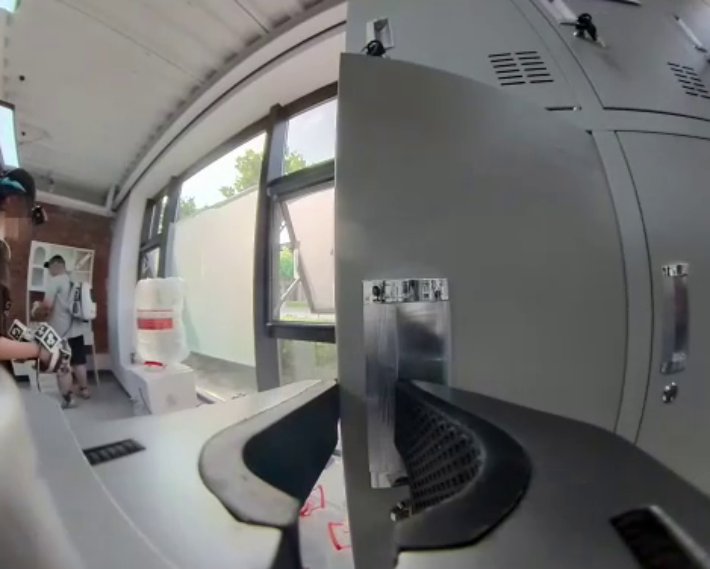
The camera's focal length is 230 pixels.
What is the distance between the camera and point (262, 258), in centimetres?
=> Estimated at 131 cm.
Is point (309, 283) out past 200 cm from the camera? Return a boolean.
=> False
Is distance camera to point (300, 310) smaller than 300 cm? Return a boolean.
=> True
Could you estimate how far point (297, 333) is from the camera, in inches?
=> Close to 48 in.
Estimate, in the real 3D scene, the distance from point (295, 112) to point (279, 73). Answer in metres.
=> Roughly 0.29 m in a straight line.
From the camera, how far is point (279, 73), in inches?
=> Roughly 43 in from the viewpoint.
